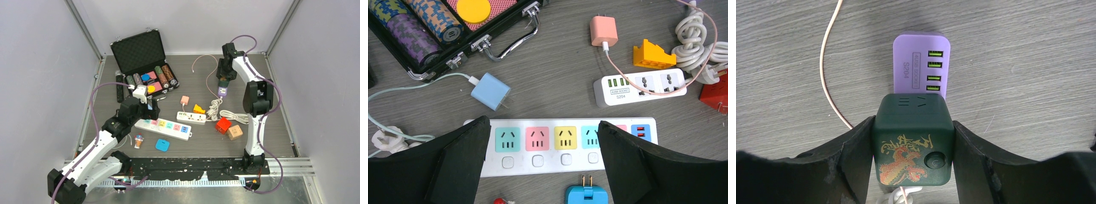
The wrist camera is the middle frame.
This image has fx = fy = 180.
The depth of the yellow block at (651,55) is 12.4 in.
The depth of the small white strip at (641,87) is 12.0 in.
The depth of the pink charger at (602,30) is 12.1 in.
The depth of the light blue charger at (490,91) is 10.5 in.
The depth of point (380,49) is 10.7 in.
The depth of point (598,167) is 10.8 in.
